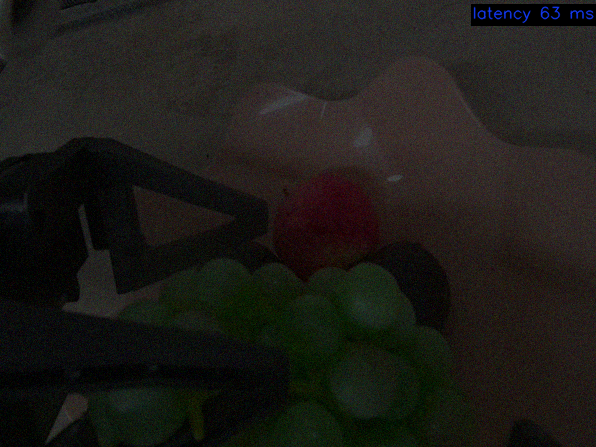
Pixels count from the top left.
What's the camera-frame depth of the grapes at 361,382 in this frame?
The camera sees the grapes at 361,382 at a depth of 119 mm.
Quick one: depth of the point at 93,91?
The range from the camera to the point at 93,91 is 495 mm.
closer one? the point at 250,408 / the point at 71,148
Checking the point at 250,408 against the point at 71,148, the one with less depth is the point at 250,408.
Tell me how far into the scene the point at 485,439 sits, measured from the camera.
Looking through the camera, the point at 485,439 is about 167 mm away.
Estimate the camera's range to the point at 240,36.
As far as I can tell, the point at 240,36 is 414 mm from the camera.
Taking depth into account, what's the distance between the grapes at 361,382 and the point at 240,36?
Measured point to point, the grapes at 361,382 and the point at 240,36 are 372 mm apart.
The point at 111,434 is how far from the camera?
The range from the camera to the point at 111,434 is 100 mm.
